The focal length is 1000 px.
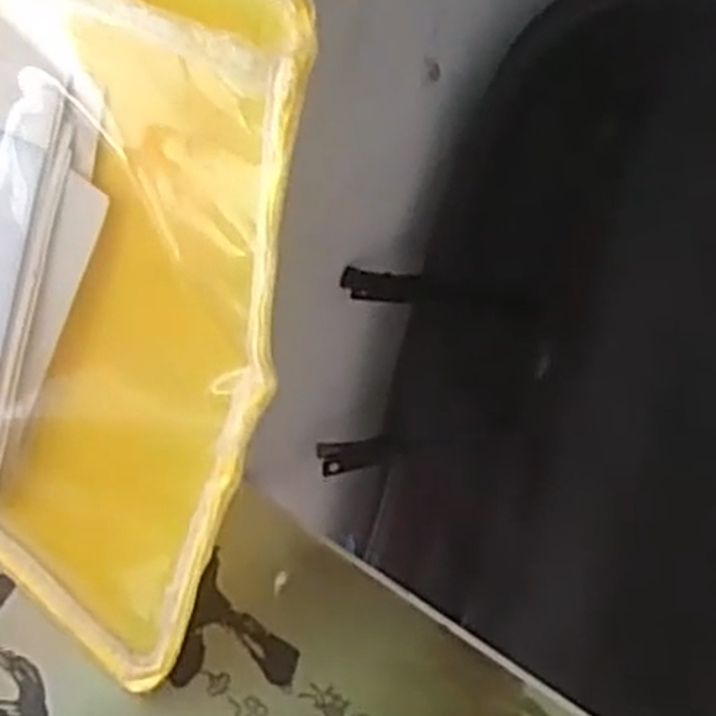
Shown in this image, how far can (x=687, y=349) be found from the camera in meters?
0.403

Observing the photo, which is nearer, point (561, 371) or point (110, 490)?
point (110, 490)

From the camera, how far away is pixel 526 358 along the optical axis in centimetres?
39.6

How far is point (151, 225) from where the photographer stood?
30.7 cm

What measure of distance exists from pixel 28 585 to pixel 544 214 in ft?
0.737

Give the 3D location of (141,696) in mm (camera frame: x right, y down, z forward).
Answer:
(-69, 107, 319)

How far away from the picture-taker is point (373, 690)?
0.330 metres

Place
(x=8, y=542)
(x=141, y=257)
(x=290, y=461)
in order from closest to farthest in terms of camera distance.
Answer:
(x=141, y=257) < (x=8, y=542) < (x=290, y=461)

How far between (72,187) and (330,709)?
0.185 metres

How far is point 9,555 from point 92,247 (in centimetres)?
11.8

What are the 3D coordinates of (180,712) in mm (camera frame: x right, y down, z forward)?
(-57, 112, 320)

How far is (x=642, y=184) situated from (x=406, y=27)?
10.7cm

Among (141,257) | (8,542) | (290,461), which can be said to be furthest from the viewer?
(290,461)

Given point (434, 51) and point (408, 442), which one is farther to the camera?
point (408, 442)

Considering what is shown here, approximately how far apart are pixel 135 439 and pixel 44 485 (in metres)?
0.044

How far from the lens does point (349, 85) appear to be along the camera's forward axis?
303 mm

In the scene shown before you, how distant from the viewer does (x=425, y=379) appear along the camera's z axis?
0.393 metres

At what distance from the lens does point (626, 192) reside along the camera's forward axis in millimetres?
366

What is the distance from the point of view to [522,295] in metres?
0.383

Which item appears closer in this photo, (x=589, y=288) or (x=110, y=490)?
(x=110, y=490)

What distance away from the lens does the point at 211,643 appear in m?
0.336

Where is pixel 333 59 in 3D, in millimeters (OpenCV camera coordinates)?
(-7, -90, 295)

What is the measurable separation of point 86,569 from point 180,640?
4.9 centimetres
